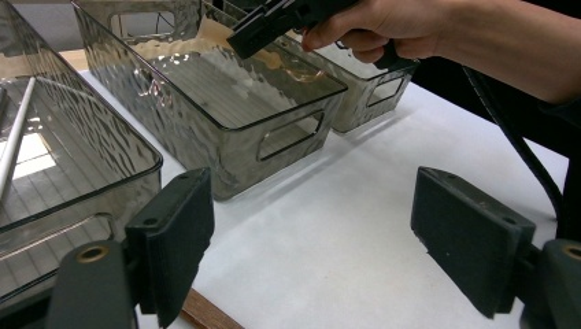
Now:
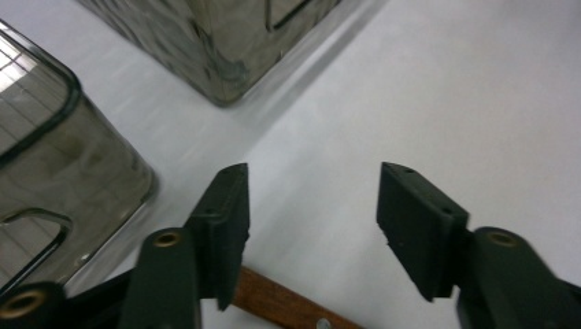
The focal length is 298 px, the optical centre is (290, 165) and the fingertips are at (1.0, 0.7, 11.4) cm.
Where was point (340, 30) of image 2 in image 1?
[303, 171]
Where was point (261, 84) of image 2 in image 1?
[246, 192]
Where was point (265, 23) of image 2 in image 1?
[255, 157]
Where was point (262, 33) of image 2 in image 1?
[252, 162]
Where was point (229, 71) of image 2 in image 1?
[228, 180]
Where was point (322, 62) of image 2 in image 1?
[288, 187]
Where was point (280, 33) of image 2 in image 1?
[263, 164]
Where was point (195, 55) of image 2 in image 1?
[210, 166]
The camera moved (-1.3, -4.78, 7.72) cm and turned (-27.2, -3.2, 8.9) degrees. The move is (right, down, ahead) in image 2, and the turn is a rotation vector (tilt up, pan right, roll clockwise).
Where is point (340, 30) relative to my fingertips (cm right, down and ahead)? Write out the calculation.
Same point in image 1: (303, 171)
Lens distortion: small
Corrected for the turn = (303, 171) rotated by (27.2, 3.2, -8.9) degrees = (311, 16)
Parallax in x = 311 - 340 = -29 px
Pixels from centre = 311 - 290 = 21 px
Depth = (focal length · move right - pixels from centre · move ahead) / parallax = (298 · (-1.3) - 21 · 7.72) / (-29) = (-387.4 - 162.12) / (-29) = -549.52 / (-29) = 18.9 cm
Right of the camera = (x - centre x) · depth / focal length = (340 - 290) · 18.9 / 298 = 3.2 cm
Down from the camera = (y - centre y) · depth / focal length = (30 - 165) · 18.9 / 298 = -8.6 cm
From the fingertips = (right, down, depth) - fingertips = (3.2, -8.6, 18.9) - (1.0, 0.7, 11.4) = (2.2, -9.3, 7.5) cm
Would the fingertips close on that exact spot? no
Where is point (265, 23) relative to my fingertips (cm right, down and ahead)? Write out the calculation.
Same point in image 1: (255, 157)
Lens distortion: small
Corrected for the turn = (255, 157) rotated by (27.2, 3.2, -8.9) degrees = (255, 8)
Parallax in y = 8 - 23 = -15 px
Pixels from centre = 8 - 165 = -157 px
Depth = (focal length · move down - pixels from centre · move ahead) / parallax = (298 · (-4.78) - (-157) · 7.72) / (-15) = (-1424.44 - (-1212.04)) / (-15) = -212.4 / (-15) = 14.2 cm
Right of the camera = (x - centre x) · depth / focal length = (265 - 290) · 14.2 / 298 = -1.2 cm
Down from the camera = (y - centre y) · depth / focal length = (23 - 165) · 14.2 / 298 = -6.8 cm
From the fingertips = (right, down, depth) - fingertips = (-1.2, -6.8, 14.2) - (1.0, 0.7, 11.4) = (-2.2, -7.5, 2.8) cm
Would the fingertips close on that exact spot? no
